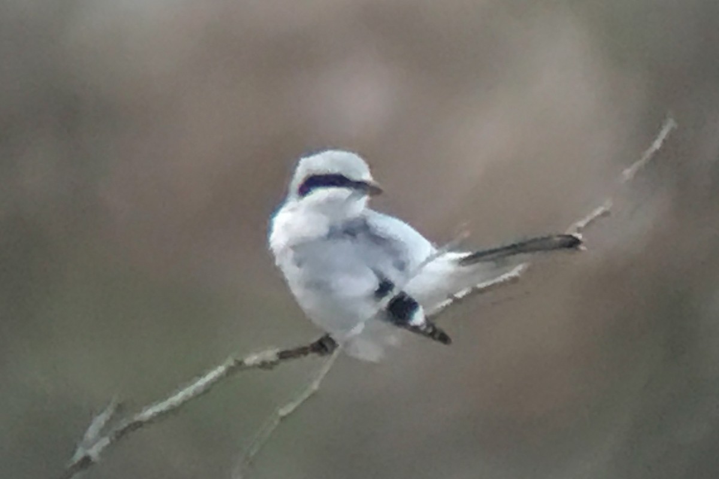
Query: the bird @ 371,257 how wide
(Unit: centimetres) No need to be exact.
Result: 8 centimetres.
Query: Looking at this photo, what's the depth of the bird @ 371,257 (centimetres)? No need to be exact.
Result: 67 centimetres.
